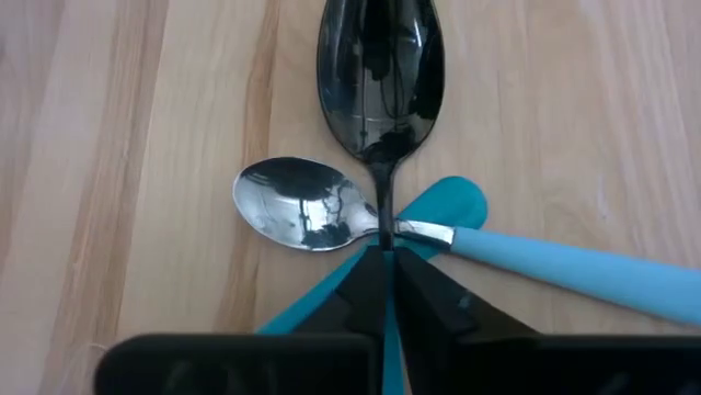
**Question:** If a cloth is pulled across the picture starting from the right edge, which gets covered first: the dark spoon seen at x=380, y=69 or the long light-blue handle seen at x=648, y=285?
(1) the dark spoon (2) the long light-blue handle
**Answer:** 2

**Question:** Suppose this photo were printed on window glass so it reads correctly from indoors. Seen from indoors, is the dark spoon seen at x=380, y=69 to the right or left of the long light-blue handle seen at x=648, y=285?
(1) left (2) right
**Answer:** 1

